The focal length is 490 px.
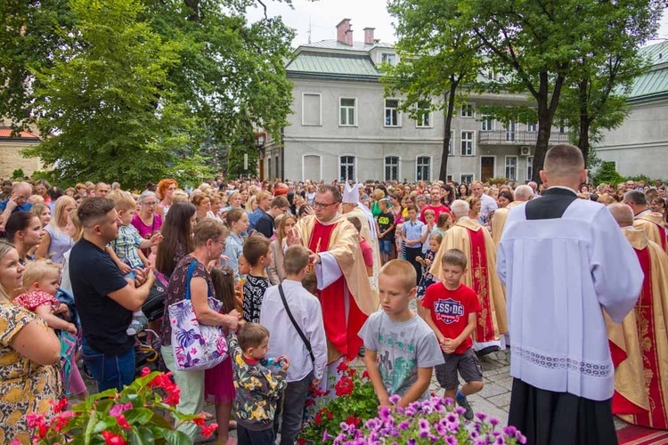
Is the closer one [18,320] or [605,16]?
[18,320]

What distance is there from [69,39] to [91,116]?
313 centimetres

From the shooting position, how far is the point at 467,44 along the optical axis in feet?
70.9

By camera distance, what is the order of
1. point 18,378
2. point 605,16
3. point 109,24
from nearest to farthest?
point 18,378 < point 109,24 < point 605,16

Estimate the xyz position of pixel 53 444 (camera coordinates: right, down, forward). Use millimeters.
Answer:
(-1088, 863, 1888)

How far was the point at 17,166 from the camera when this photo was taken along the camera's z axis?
33.5 m

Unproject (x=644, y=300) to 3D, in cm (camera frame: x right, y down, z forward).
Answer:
(283, 71, 443)

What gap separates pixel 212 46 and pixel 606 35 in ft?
50.3

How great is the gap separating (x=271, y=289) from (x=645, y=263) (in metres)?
3.39

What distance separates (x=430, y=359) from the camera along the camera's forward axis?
9.98 feet

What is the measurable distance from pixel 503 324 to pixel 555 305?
323 centimetres

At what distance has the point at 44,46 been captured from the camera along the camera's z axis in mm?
15812

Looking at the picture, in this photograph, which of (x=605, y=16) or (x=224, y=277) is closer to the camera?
(x=224, y=277)

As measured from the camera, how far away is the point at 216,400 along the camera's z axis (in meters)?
3.85

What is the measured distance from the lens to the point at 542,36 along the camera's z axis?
19734 mm

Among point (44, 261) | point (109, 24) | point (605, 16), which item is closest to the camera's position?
point (44, 261)

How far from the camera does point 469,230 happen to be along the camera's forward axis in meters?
6.04

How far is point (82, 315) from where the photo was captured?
343 centimetres

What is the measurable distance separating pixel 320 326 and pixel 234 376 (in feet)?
2.32

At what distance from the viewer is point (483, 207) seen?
32.1 ft

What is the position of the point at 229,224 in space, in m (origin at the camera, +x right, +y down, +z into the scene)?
(-1.32, 0.03, 6.12)

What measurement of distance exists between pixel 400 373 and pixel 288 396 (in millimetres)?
950

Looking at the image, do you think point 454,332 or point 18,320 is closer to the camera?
point 18,320
